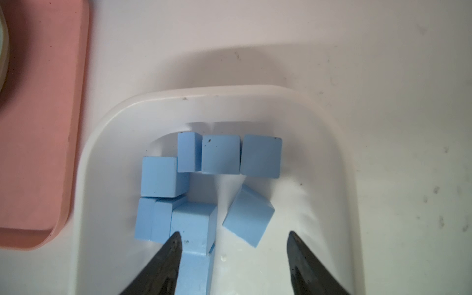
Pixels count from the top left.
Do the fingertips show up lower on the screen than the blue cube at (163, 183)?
Yes.

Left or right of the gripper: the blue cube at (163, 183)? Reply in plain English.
With respect to the fingers, the blue cube at (163, 183) is located on the left.

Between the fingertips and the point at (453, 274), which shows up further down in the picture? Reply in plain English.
In the picture, the point at (453, 274) appears further down.

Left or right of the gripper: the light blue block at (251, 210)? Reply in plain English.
With respect to the fingers, the light blue block at (251, 210) is located on the right.

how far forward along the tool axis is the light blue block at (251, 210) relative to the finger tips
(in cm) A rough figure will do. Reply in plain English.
To be level with the light blue block at (251, 210), the gripper must still advance 3 cm.

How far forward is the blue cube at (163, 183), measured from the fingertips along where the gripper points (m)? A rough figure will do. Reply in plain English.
To be level with the blue cube at (163, 183), the gripper must still advance 0.04 m.

